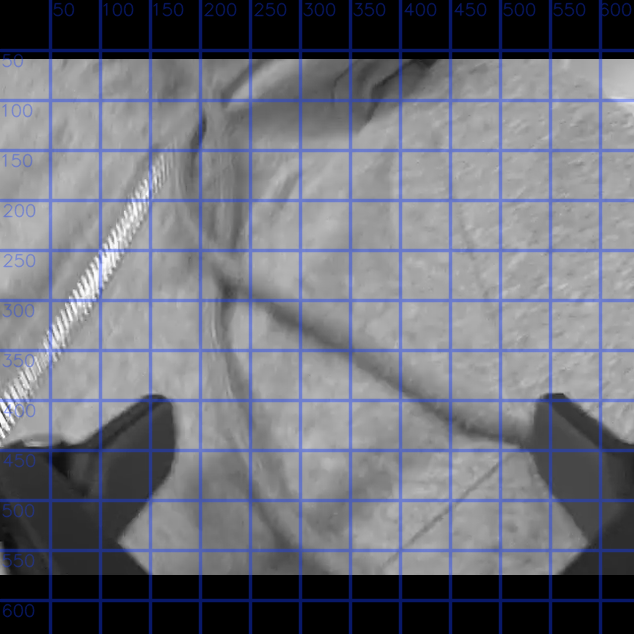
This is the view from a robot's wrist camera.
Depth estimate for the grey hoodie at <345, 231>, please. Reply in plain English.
The camera is 8.0 inches from the grey hoodie at <345, 231>.
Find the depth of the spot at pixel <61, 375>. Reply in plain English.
Estimated at 7.6 inches.
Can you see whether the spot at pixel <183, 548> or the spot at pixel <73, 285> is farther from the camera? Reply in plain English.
That's the spot at pixel <73, 285>.
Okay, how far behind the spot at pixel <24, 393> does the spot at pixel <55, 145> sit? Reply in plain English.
Roughly 1.9 inches farther from the camera.
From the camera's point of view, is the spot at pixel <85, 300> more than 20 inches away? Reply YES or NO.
NO
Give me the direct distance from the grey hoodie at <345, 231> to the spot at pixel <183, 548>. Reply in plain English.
Around 3.8 inches, point to point.
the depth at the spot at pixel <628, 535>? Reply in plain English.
It's 2.8 inches away.
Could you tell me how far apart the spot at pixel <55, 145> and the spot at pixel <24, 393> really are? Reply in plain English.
Around 3.7 inches.
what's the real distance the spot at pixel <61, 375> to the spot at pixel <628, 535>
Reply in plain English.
About 6.3 inches apart.
